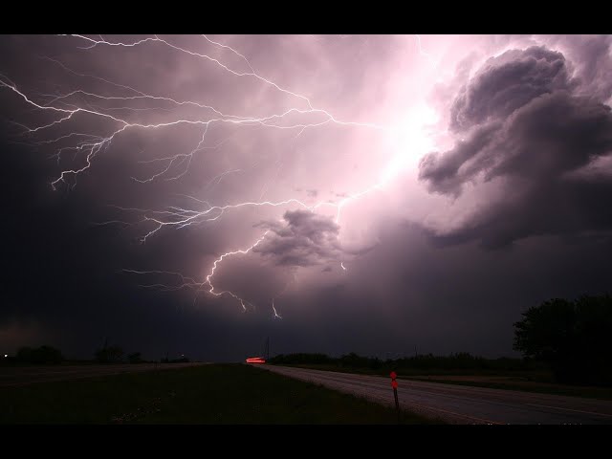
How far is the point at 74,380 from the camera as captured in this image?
22.8m

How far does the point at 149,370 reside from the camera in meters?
45.9

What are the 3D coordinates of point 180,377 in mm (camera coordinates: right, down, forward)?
(-12246, 14388, 35625)

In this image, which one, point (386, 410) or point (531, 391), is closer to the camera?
point (386, 410)

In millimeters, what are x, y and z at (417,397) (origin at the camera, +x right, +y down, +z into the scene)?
(5506, 8294, 18078)

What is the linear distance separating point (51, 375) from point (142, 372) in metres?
14.0

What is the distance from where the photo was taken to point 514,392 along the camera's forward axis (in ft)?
69.0

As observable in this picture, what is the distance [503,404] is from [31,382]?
74.9ft

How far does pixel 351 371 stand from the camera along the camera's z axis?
6069 centimetres

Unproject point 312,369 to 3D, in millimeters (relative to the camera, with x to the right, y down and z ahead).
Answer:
(1161, 26161, 68312)

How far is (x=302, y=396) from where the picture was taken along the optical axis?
19.2 metres

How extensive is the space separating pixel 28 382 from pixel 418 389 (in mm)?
22045

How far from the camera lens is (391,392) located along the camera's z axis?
21.0 meters

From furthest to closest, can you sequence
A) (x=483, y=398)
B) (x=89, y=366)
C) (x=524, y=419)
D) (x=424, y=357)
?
(x=424, y=357), (x=89, y=366), (x=483, y=398), (x=524, y=419)

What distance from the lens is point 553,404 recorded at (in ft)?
49.4

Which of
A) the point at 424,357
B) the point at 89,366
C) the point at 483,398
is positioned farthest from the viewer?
the point at 424,357

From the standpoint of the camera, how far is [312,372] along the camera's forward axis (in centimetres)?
5344

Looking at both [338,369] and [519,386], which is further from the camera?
[338,369]

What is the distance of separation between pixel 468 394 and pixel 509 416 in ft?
30.4

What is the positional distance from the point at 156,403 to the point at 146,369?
35594 millimetres

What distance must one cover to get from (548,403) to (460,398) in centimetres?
365

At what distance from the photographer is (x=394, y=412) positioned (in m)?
11.7

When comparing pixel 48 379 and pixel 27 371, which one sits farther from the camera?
pixel 27 371
